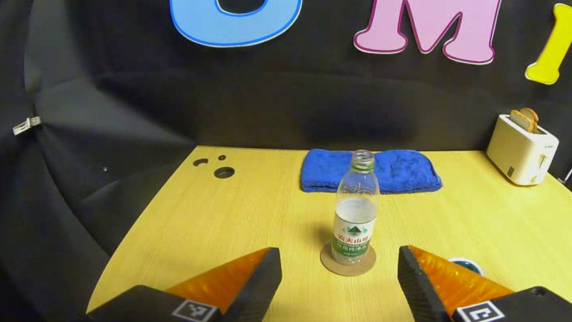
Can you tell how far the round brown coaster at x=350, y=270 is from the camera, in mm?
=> approx. 393mm
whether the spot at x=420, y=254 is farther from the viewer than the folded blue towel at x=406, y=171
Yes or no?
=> no
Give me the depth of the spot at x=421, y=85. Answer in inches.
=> approx. 21.0in
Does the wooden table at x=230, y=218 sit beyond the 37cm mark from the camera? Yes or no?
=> yes
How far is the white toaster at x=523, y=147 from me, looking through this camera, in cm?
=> approx. 47.1cm
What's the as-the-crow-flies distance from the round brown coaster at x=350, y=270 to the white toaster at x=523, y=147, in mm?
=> approx. 566mm
